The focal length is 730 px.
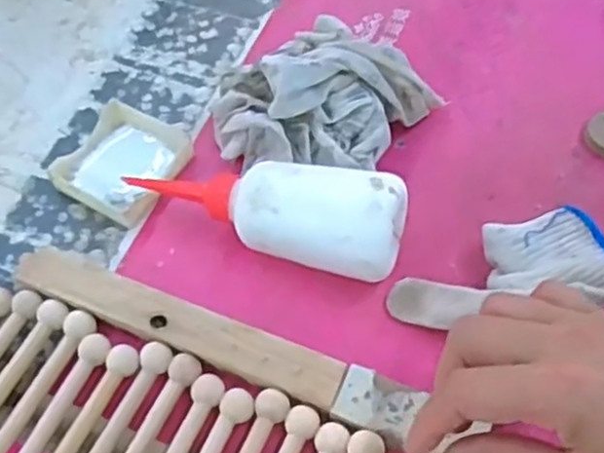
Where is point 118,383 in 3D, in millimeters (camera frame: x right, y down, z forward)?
(-105, 90, 410)

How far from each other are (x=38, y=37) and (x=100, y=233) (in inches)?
7.81

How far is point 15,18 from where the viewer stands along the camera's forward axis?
0.592 metres

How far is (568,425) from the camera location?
0.276 metres

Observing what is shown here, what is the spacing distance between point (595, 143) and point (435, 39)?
0.142 m

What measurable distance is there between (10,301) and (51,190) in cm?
9.3

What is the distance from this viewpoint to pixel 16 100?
546mm

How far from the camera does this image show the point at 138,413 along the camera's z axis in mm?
402

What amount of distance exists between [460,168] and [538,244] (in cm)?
9.7

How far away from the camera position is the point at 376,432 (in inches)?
14.93

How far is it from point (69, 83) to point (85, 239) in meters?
0.142

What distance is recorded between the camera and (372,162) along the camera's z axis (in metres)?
0.463

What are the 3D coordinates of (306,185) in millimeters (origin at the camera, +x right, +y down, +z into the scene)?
(2, -23, 417)

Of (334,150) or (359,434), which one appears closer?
(359,434)

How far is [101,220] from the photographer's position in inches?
19.12

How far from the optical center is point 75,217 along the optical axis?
0.487 meters

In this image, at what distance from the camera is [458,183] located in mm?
489

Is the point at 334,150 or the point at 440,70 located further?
the point at 440,70

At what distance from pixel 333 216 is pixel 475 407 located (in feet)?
0.487

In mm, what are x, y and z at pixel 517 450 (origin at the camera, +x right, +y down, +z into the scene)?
(92, 96, 308)

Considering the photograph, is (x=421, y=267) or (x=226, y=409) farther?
(x=421, y=267)

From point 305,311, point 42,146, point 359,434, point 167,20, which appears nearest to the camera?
point 359,434

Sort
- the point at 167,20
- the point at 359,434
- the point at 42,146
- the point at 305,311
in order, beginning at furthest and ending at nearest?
the point at 167,20, the point at 42,146, the point at 305,311, the point at 359,434
